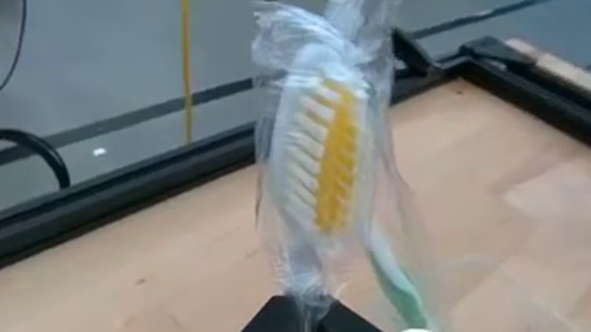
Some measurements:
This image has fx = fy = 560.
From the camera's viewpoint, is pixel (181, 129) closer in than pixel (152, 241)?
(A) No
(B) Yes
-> A
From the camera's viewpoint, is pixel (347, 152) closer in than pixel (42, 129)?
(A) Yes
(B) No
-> A
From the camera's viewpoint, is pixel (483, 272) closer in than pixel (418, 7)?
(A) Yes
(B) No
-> A
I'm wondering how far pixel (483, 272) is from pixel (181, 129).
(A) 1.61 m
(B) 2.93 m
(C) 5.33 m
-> A
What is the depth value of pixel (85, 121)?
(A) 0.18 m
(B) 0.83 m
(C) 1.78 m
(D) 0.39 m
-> C
